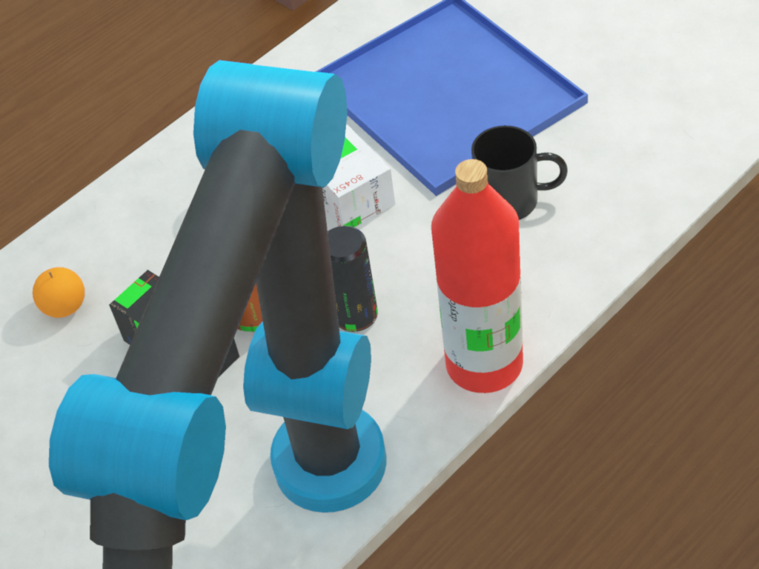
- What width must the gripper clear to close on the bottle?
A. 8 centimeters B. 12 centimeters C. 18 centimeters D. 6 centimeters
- A
